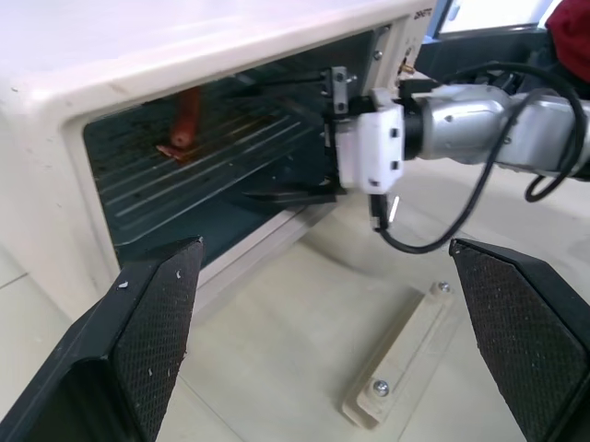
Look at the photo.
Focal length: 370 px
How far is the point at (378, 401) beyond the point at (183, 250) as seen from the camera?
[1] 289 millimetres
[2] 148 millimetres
2
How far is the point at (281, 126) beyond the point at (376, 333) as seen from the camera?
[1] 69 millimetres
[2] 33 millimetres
1
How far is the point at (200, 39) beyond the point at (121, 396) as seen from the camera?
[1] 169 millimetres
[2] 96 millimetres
2
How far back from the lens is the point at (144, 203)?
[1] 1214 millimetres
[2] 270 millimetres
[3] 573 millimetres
2
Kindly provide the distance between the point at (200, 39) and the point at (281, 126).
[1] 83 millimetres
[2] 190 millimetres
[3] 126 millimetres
2
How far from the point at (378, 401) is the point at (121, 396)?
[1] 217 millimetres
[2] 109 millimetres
1
